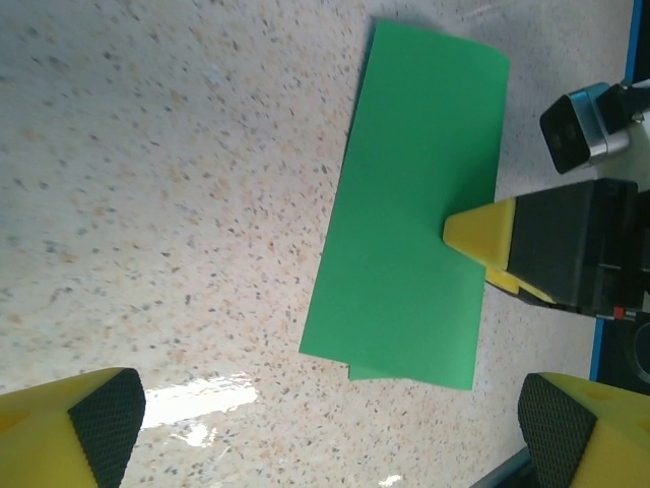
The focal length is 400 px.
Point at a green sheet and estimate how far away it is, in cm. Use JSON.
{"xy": [398, 297], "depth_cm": 21.6}
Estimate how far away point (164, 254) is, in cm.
16.1
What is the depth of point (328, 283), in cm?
21.6
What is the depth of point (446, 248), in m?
0.218
